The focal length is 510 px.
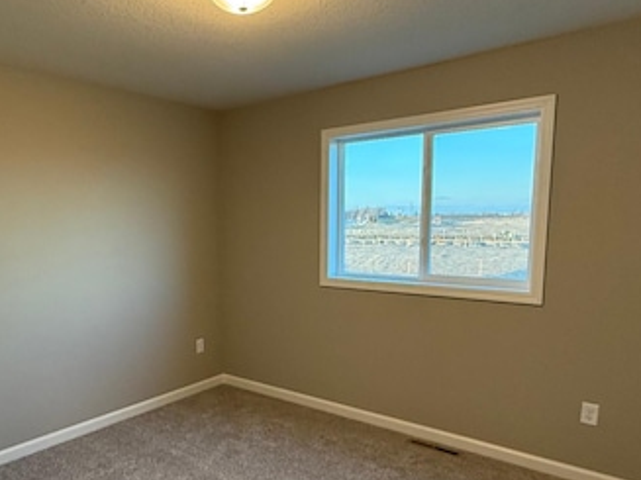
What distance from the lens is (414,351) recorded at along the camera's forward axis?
3.29 m

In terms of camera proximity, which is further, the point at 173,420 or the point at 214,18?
the point at 173,420

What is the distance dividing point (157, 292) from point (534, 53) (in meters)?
2.69

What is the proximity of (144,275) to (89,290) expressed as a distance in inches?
18.0

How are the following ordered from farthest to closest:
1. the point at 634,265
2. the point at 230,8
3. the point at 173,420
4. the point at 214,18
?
1. the point at 173,420
2. the point at 634,265
3. the point at 214,18
4. the point at 230,8

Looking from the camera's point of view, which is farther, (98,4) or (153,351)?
(153,351)

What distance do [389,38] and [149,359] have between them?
8.39 feet

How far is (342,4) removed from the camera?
226 centimetres

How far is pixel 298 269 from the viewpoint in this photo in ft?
12.3

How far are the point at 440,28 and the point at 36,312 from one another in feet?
8.66

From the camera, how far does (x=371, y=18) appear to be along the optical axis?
2.43 meters

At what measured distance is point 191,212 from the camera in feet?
12.5

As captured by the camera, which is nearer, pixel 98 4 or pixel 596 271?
pixel 98 4

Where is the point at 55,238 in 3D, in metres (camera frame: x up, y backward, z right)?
(0.01, -2.86, -1.63)

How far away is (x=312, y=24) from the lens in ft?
8.04

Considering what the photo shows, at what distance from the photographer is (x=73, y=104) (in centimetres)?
296

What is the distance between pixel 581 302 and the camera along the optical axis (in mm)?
2812

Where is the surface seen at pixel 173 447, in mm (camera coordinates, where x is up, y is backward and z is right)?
(-1272, -2884, -911)

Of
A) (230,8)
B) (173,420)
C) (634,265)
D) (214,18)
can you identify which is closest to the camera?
(230,8)

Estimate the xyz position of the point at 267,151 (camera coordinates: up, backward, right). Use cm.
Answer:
(65, -384, -44)

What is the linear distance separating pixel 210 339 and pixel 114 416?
3.44 ft

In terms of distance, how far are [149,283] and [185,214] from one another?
608 mm

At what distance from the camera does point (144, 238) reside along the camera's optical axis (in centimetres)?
343
